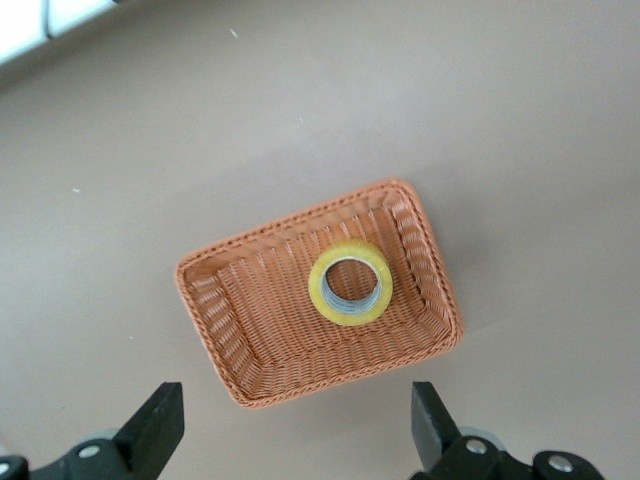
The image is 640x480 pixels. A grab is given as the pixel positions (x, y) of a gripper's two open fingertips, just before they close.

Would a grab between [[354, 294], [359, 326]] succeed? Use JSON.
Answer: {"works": true}

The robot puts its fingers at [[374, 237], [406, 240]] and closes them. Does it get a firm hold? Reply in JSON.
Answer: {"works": false, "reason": "finger_hits_object"}

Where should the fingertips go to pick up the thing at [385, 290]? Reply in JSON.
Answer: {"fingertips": [[304, 276], [333, 278]]}

